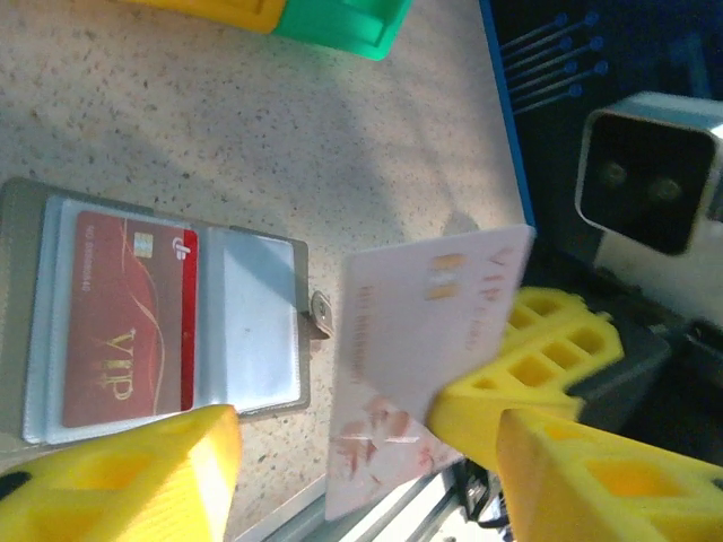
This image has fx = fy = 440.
Estimate depth: the spot at pixel (101, 398).
(a) 17.5 centimetres (b) 30.4 centimetres (c) 10.0 centimetres
Answer: (a) 17.5 centimetres
Give me the depth of the spot at pixel (655, 344).
(a) 2.9 centimetres (b) 13.0 centimetres (c) 6.1 centimetres (d) 27.8 centimetres
Answer: (b) 13.0 centimetres
Is the spot at pixel (269, 107) further back in the scene than the spot at pixel (610, 484)?
(a) No (b) Yes
Answer: (b) Yes
Checking: how far is the spot at pixel (610, 484) from the spot at pixel (269, 107)?
(a) 18.1 centimetres (b) 27.7 centimetres (c) 11.8 centimetres
Answer: (b) 27.7 centimetres
I wonder if the spot at pixel (420, 526) is further away from the camera than the spot at pixel (647, 67).
(a) No (b) Yes
Answer: (a) No
Checking: how far is the spot at pixel (355, 33) from my camera right now?
(a) 17.7 centimetres (b) 31.2 centimetres (c) 54.9 centimetres
Answer: (b) 31.2 centimetres
